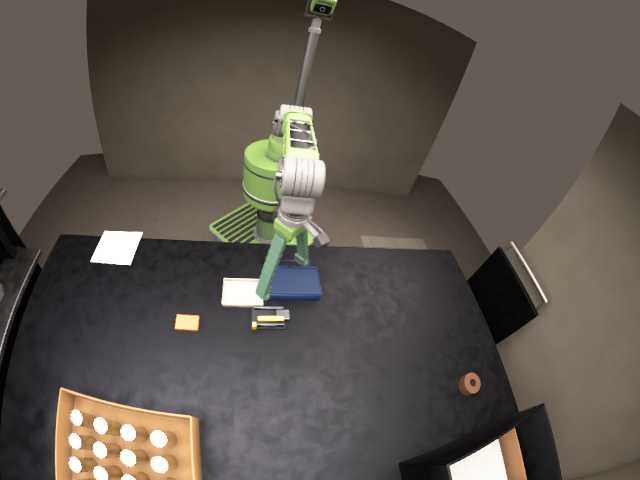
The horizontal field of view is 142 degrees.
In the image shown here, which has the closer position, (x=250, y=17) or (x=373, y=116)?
(x=250, y=17)

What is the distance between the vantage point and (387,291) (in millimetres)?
1144

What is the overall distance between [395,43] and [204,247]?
2.43 metres

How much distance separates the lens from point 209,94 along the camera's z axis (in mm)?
2067

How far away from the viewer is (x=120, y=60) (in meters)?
1.52

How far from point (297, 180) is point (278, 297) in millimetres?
639

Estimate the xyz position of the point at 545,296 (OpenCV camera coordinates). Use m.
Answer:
(1.464, 0.367, 1.197)

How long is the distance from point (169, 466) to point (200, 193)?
2583mm

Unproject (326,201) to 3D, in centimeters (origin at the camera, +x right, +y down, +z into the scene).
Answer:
(7.4, -43.9, 291.9)

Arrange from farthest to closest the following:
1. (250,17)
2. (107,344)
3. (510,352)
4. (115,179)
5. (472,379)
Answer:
(115,179) → (250,17) → (510,352) → (472,379) → (107,344)

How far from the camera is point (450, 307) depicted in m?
1.15

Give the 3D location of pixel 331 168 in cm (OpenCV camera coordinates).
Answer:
(13.5, -83.9, 295.1)

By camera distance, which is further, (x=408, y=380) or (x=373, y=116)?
(x=373, y=116)

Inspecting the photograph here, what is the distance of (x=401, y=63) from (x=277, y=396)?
9.198ft

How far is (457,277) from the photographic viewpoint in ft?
4.29

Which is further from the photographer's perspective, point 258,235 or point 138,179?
point 138,179

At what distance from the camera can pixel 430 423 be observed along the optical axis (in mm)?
741

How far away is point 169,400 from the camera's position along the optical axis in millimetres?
630

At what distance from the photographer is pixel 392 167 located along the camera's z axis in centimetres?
304.2

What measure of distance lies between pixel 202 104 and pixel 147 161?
98.8cm

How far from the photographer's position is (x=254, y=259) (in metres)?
1.11

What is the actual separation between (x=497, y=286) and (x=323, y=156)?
7.193ft

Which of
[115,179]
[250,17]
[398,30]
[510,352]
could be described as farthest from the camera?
[115,179]
